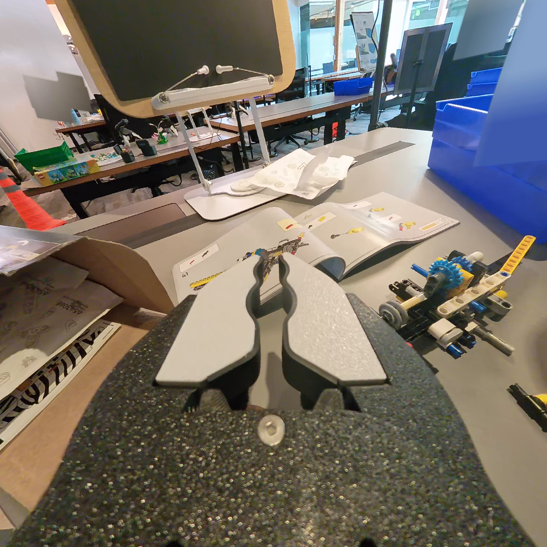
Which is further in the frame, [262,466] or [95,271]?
[95,271]

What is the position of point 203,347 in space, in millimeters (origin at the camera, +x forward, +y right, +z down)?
(73, -22, 24)

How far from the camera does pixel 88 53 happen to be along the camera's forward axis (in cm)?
30.4

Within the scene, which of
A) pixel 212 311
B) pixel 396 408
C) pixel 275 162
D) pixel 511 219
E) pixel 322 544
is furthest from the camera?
pixel 275 162

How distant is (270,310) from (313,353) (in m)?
0.15

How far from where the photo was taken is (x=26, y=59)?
4067 millimetres

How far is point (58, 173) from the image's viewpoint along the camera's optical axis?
1.15 metres

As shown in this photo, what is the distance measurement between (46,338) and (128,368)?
192mm

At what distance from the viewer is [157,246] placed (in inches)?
13.26

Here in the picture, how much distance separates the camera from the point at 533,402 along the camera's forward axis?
0.14 meters

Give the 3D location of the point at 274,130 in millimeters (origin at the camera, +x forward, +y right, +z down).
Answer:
(1691, 9, -1053)

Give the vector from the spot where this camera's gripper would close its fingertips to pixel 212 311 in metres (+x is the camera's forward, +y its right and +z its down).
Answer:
(-0.058, -0.022, 0.024)

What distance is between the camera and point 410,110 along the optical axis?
62.69 inches

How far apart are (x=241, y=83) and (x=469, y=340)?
18.54 inches

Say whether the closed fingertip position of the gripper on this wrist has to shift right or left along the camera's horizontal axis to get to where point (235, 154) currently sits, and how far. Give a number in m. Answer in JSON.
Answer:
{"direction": "left", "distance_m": 0.320}

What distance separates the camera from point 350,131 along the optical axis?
3.82m

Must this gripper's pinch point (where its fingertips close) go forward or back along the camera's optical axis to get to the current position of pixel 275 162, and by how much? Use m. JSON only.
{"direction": "forward", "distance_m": 0.333}

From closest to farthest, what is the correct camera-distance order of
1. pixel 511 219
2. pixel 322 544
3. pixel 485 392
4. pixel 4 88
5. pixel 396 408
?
pixel 322 544 → pixel 396 408 → pixel 485 392 → pixel 511 219 → pixel 4 88

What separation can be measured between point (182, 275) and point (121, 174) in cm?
158.7

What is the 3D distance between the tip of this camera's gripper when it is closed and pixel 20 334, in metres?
0.22

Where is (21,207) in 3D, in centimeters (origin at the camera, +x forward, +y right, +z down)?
(227.9, -250.5, -65.5)

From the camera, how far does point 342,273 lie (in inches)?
9.35

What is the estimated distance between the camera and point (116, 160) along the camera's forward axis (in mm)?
1378

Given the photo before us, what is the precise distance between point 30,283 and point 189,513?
267 millimetres

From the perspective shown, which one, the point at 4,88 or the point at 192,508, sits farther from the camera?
the point at 4,88

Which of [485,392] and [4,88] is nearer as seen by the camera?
[485,392]

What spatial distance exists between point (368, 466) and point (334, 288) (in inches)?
2.44
